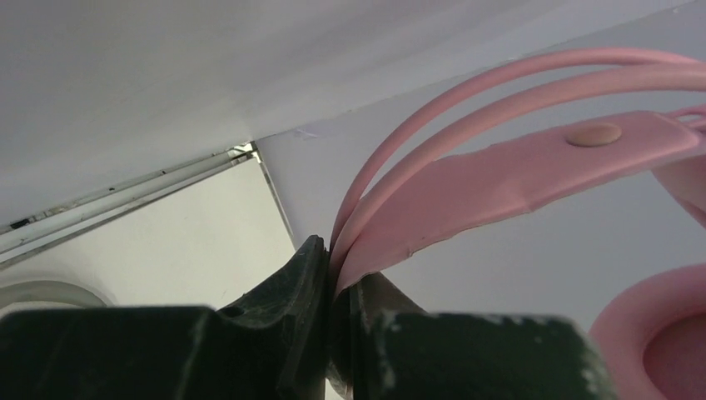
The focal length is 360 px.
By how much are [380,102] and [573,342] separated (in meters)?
0.55

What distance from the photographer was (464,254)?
584mm

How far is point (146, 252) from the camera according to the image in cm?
53.4

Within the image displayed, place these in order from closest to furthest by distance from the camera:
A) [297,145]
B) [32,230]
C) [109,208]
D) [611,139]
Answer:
1. [611,139]
2. [32,230]
3. [109,208]
4. [297,145]

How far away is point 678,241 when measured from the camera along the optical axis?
41.8 cm

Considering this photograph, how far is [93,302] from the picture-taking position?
431 millimetres

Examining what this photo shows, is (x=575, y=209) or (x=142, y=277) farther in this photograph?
(x=142, y=277)

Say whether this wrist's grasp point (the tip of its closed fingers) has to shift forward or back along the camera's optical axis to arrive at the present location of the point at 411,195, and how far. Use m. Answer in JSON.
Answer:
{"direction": "back", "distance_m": 0.054}

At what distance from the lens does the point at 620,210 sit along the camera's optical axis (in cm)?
43.5

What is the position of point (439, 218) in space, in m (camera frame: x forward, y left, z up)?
(0.087, -0.021, -0.003)

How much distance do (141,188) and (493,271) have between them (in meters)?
0.56

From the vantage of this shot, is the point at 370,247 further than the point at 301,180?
No

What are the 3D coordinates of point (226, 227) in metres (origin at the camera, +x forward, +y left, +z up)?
(0.651, 0.225, -0.041)

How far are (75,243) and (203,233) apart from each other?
0.602ft

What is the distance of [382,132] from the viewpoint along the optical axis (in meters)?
0.57

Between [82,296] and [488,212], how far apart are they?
0.51m

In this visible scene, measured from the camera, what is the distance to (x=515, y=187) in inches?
3.21

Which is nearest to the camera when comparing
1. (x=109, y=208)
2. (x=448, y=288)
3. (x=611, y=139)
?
(x=611, y=139)

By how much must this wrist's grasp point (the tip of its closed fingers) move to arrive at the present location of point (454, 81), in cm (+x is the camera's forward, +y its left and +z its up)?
(33.2, -14.5, 18.2)

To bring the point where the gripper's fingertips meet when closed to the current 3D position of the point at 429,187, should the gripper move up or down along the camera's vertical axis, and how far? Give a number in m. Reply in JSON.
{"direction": "up", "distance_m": 0.021}

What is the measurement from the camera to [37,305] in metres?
0.39

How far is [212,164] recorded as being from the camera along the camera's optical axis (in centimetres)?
64.8

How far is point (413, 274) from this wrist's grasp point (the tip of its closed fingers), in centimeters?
53.3

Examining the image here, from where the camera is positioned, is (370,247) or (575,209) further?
(575,209)

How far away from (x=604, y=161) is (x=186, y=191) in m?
0.61

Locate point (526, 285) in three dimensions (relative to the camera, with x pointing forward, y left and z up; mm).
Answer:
(546, -268, -123)

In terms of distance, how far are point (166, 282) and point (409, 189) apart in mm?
560
